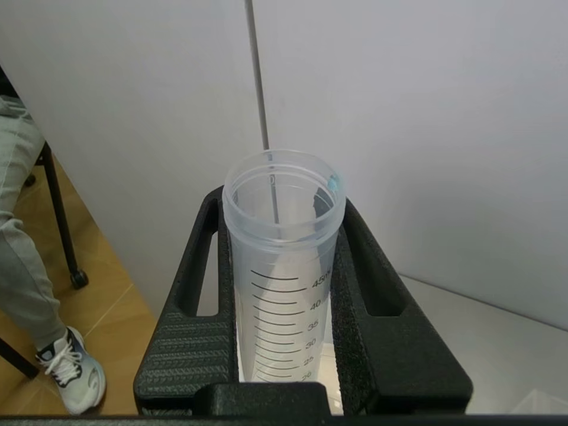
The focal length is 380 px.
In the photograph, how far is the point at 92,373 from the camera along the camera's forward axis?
108.1cm

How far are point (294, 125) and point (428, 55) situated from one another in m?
0.108

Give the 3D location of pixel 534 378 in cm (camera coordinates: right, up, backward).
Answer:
(18.0, -12.0, -29.5)

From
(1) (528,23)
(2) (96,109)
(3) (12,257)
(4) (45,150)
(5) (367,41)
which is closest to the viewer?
(1) (528,23)

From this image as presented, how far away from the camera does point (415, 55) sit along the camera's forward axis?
22.1cm

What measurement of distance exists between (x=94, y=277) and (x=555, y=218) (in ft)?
4.947

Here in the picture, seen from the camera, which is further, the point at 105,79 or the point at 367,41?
the point at 105,79

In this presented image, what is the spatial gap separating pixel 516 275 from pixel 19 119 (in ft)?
4.058

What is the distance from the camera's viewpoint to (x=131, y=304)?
4.352 ft

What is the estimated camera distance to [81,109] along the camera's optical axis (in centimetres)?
44.8

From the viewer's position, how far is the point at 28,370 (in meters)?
1.092

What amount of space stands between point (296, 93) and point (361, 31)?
0.213 feet

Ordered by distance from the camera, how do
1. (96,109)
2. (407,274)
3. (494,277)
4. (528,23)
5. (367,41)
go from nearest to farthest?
(528,23), (367,41), (494,277), (407,274), (96,109)

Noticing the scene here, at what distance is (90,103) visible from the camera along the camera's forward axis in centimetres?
42.8

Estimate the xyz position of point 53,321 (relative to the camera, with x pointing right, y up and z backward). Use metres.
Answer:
(-0.665, -0.314, -1.036)

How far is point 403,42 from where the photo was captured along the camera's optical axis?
218 millimetres

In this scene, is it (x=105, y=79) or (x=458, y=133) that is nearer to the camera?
(x=458, y=133)

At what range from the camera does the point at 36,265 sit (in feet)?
3.139

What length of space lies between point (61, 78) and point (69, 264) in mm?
1152

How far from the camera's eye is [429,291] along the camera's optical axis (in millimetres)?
357

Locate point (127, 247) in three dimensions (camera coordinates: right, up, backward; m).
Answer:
(-0.314, -0.068, -0.737)

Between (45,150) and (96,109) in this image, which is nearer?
(96,109)

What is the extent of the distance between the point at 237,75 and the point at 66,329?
1131 mm
